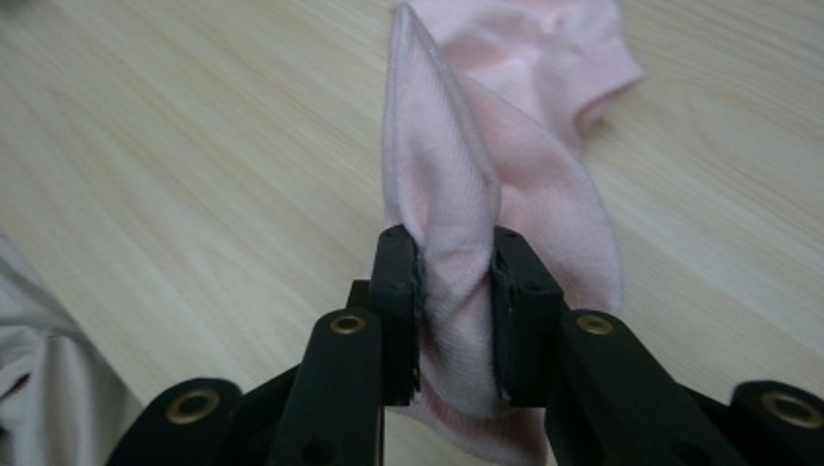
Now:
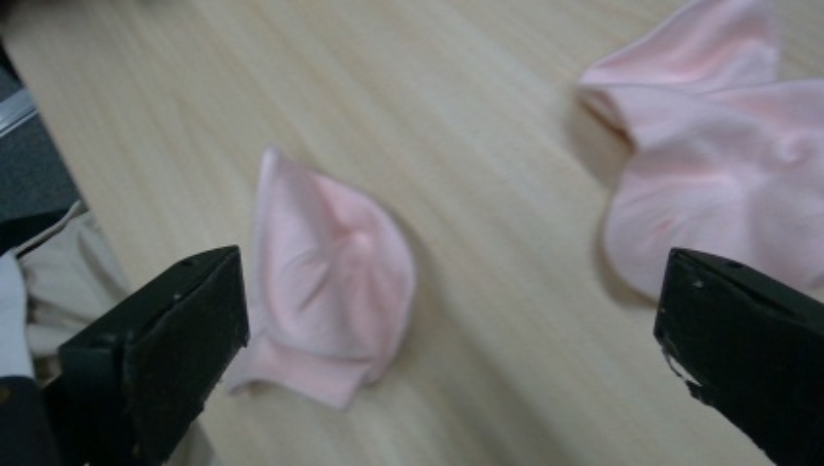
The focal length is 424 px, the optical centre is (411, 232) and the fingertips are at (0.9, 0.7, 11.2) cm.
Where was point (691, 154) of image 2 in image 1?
[481, 44]
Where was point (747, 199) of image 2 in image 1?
[531, 72]
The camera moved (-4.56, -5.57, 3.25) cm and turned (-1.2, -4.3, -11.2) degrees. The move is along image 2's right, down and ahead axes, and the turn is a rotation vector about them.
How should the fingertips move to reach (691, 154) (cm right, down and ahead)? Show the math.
Same point in image 1: (481, 44)
Lens distortion: small
With the camera's turn undone = (481, 44) rotated by (1.2, 4.3, 11.2) degrees = (552, 51)
Disparity in x = 552 − 691 = -139 px
Pixels from centre = 552 − 411 = 141 px
Depth = (focal length × move right − pixels from centre × move ahead) / disparity = (424 × (-4.56) − 141 × 3.25) / (-139) = (-1933.44 − 458.25) / (-139) = -2391.69 / (-139) = 17.2 cm
Right of the camera = (x − centre x) × depth / focal length = (691 − 411) × 17.2 / 424 = 11.4 cm
Down from the camera = (y − centre y) × depth / focal length = (154 − 232) × 17.2 / 424 = -3.2 cm
Offset = (right, down, depth) − fingertips = (11.4, -3.2, 17.2) − (0.9, 0.7, 11.2) = (10.5, -3.9, 6.0) cm
Would the fingertips close on that exact spot? no
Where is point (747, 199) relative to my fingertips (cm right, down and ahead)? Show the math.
Same point in image 1: (531, 72)
Lens distortion: small
With the camera's turn undone = (531, 72) rotated by (1.2, 4.3, 11.2) degrees = (598, 88)
Disparity in x = 598 − 747 = -149 px
Pixels from centre = 598 − 411 = 187 px
Depth = (focal length × move right − pixels from centre × move ahead) / disparity = (424 × (-4.56) − 187 × 3.25) / (-149) = (-1933.44 − 607.75) / (-149) = -2541.19 / (-149) = 17.1 cm
Right of the camera ≈ 13.7 cm
Down from the camera ≈ -1.4 cm
Offset = (right, down, depth) − fingertips = (13.7, -1.4, 17.1) − (0.9, 0.7, 11.2) = (12.8, -2.1, 5.9) cm
Would the fingertips close on that exact spot? no
